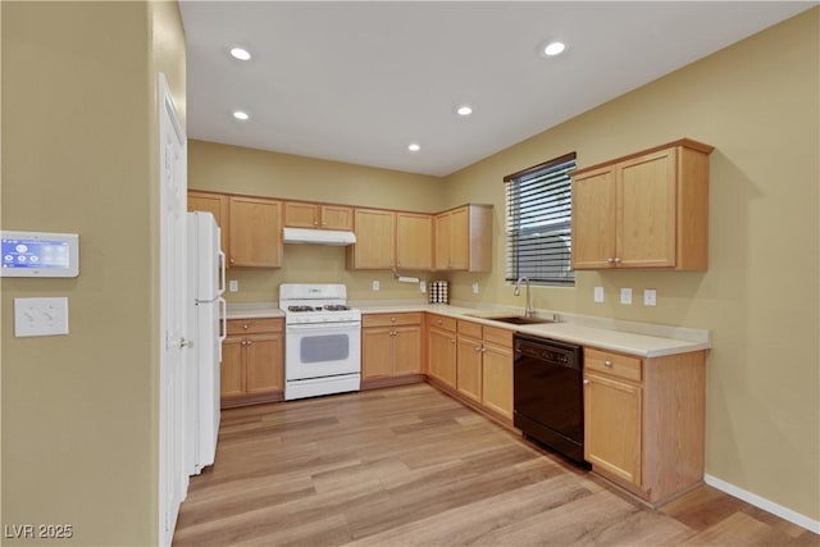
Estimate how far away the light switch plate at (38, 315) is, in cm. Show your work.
Edge pixels: (13, 317), (68, 317)
Actual size ~ 18.1 cm
Size in the image = 68 - 13 = 55 px
Focal length ~ 360 px
Distance = focal length * actual size / size in the image = 360 * 18.1 / 55 = 118.5 cm
